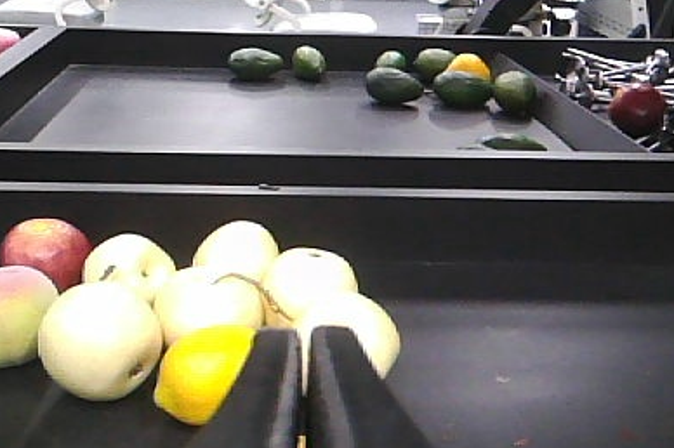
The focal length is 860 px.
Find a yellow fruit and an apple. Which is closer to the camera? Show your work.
Yellow fruit: pixel (200, 367), depth ≈ 56.8 cm
Apple: pixel (7, 303), depth ≈ 64.1 cm
Compare the depths: 56.8 < 64.1
Closer to the camera: yellow fruit
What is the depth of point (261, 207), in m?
0.831
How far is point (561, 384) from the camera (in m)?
0.652
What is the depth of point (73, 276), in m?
0.734
